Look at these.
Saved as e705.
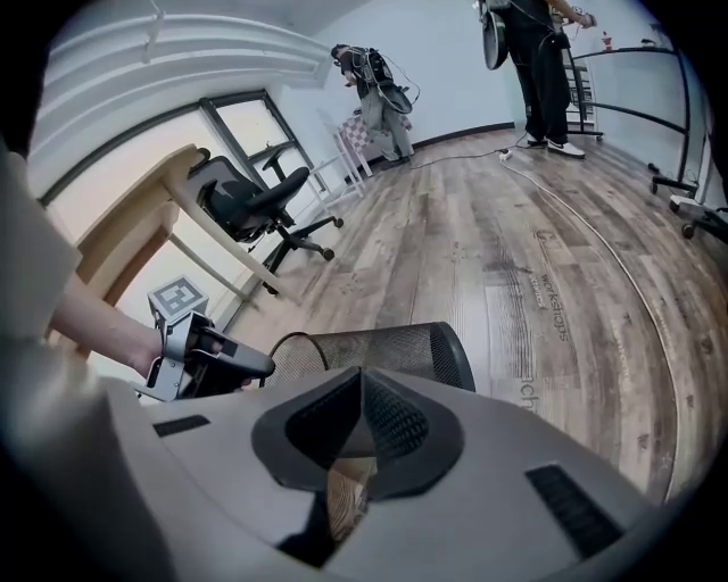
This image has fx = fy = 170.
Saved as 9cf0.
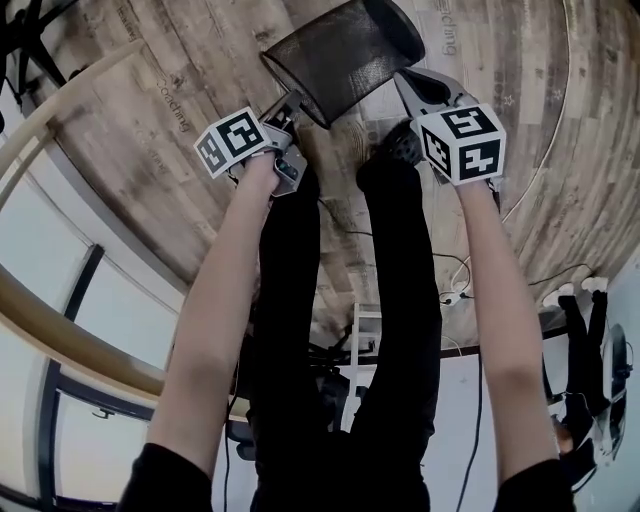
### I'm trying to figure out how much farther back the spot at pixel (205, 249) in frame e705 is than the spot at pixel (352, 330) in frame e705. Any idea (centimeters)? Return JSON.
{"estimate_cm": 58.6}

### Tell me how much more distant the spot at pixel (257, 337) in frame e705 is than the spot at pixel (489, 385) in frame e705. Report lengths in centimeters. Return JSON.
{"estimate_cm": 47.9}

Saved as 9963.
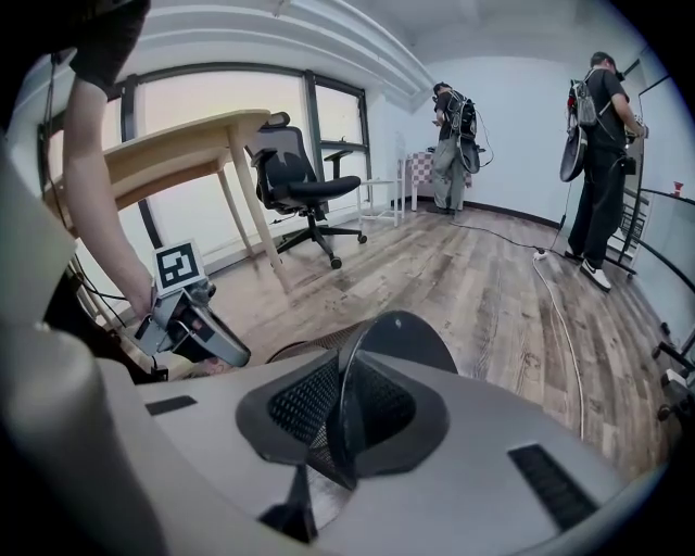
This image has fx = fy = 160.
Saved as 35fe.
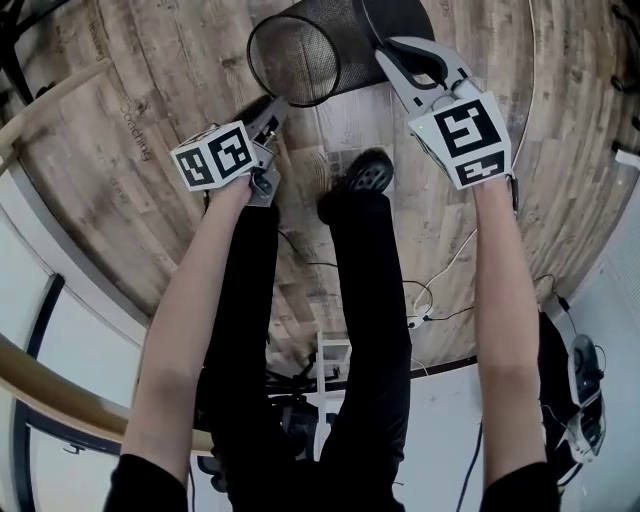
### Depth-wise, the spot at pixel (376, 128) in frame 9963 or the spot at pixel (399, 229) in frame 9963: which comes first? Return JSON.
{"estimate": "spot at pixel (399, 229) in frame 9963"}

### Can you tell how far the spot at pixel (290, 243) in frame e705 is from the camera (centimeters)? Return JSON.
{"estimate_cm": 102.2}

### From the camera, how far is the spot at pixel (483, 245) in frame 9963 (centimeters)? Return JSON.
{"estimate_cm": 99.9}

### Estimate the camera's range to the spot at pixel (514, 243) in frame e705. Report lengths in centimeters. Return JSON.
{"estimate_cm": 44.3}

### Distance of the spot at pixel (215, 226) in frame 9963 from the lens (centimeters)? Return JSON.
{"estimate_cm": 122.7}

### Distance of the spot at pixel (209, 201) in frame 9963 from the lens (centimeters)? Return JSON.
{"estimate_cm": 111.9}

